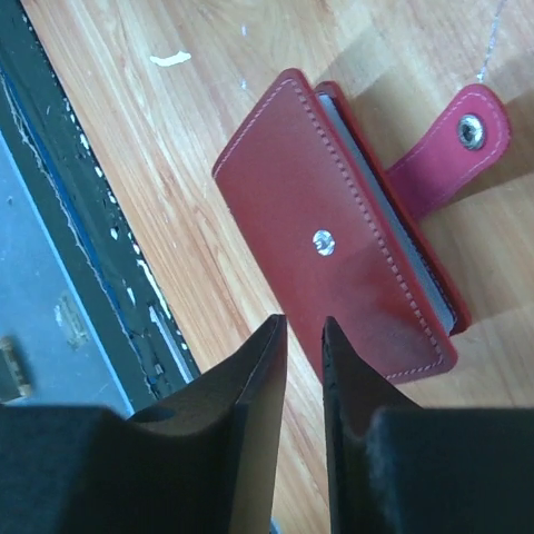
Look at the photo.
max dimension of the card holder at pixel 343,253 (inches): 4.1
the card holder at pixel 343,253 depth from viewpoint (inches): 6.2
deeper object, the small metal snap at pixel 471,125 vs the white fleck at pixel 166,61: white fleck
